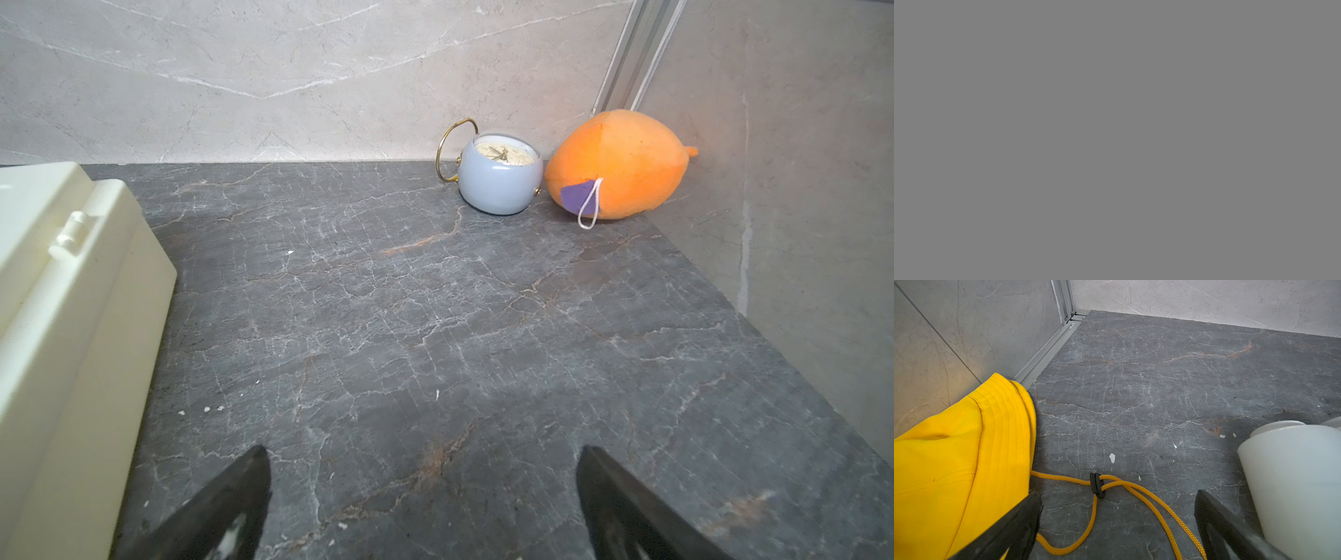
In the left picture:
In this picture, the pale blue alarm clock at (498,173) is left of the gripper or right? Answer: Pretty sure it's right.
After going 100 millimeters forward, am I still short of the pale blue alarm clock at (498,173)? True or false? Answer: True.
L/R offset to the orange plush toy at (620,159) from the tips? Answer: It's 157 millimeters to the right.
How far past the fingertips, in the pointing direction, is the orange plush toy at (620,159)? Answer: 223 millimeters along the approach axis.
